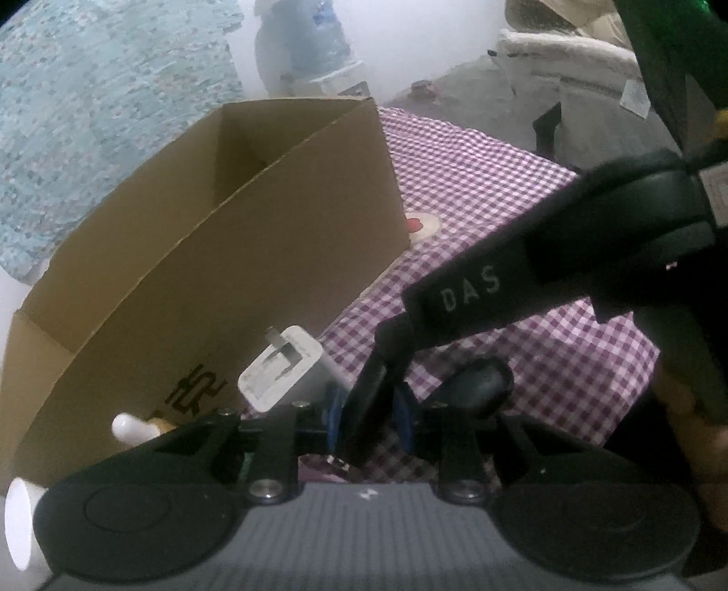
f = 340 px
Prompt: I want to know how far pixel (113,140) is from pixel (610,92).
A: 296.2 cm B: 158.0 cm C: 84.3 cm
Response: B

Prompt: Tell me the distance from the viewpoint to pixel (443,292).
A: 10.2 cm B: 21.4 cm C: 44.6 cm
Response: A

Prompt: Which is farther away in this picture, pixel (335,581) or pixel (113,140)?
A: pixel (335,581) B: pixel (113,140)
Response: B

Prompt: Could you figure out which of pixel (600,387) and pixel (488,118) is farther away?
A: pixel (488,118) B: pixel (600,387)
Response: A

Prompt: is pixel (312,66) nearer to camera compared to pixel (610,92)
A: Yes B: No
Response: B

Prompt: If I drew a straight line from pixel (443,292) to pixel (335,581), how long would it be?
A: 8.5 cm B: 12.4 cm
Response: A

